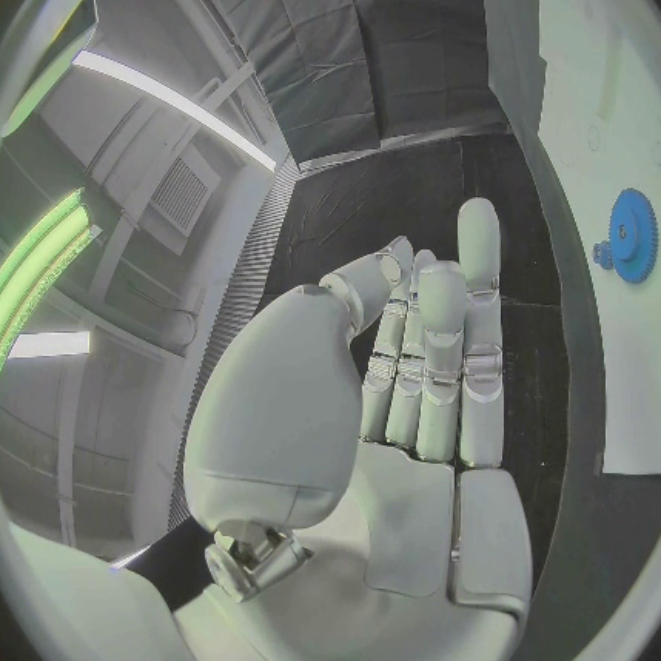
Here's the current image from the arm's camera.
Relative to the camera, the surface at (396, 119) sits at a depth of 81 cm.
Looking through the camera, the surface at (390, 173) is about 90 cm away.
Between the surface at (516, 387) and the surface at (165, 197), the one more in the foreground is the surface at (516, 387).
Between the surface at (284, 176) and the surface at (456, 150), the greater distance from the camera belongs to the surface at (284, 176).
